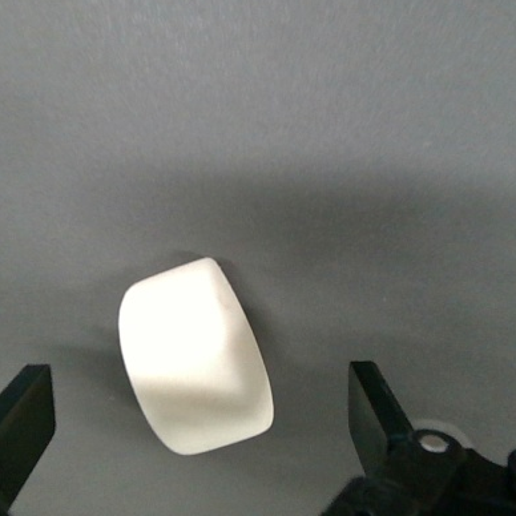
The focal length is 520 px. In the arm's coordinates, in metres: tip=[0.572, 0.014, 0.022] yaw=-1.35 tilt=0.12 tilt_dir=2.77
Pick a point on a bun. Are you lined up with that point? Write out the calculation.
Bun: at (197, 357)
Spot straight below the gripper: (203, 397)
Offset right in the image ≈ 0.000 m
Offset up in the image ≈ 0.018 m
Image right, in the arm's axes = (cos(yaw), sin(yaw)) = (cos(-1.35), sin(-1.35)) = (0.219, -0.976)
Image up, in the arm's axes = (-sin(yaw), cos(yaw)) = (0.976, 0.219)
Move = offset right * image right + offset up * image up = 0.000 * (0.219, -0.976) + 0.018 * (0.976, 0.219) = (0.018, 0.004) m
Goal = tip + move = (0.572, 0.014) + (0.018, 0.004) = (0.590, 0.018) m
Distance to move = sqrt(0.018^2 + 0.004^2) = 0.018 m
Lined up (within 0.02 m)? 0.018 < 0.02, so yes
